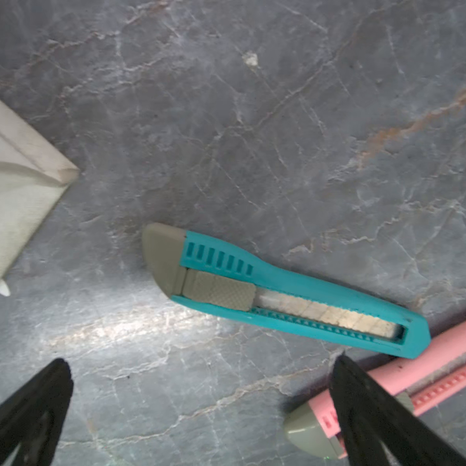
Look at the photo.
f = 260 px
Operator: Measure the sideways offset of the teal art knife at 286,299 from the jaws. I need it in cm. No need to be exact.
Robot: Close to 5 centimeters to the right.
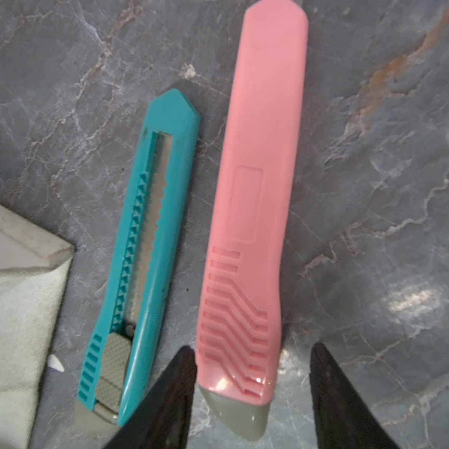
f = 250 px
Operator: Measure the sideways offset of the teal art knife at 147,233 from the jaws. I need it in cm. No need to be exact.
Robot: Close to 5 centimeters to the left.
